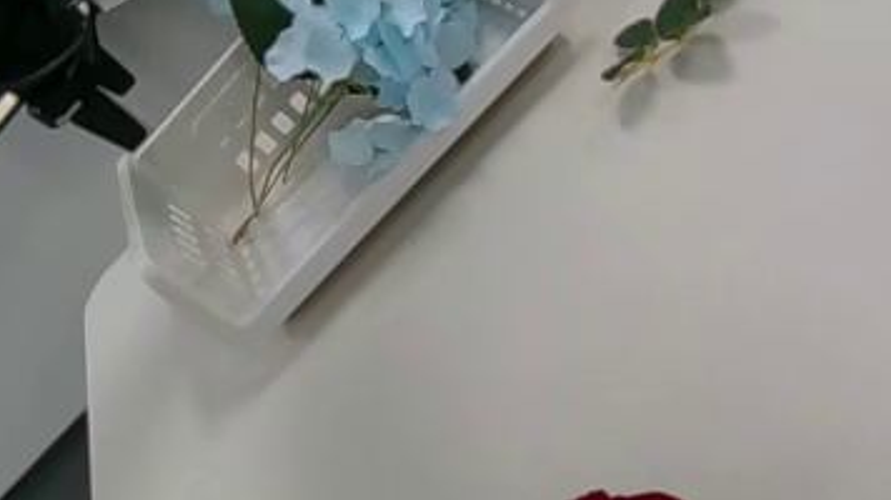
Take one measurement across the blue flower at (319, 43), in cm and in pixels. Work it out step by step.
Physical size ≈ 5.0 cm
Edges: (286, 33), (356, 54)
Size in pixels = √((356 - 286)² + (54 - 33)²) = 73 px
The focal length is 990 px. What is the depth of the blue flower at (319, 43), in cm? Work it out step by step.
Depth = focal length × physical size / size in pixels = 990 × 5.0 / 73 = 67.8 cm
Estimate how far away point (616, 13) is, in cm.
68.2
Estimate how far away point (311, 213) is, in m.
0.82
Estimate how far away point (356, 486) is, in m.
0.58
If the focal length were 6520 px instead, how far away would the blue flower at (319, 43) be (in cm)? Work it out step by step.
Depth = focal length × physical size / size in pixels = 6520 × 5.0 / 73 = 446.6 cm
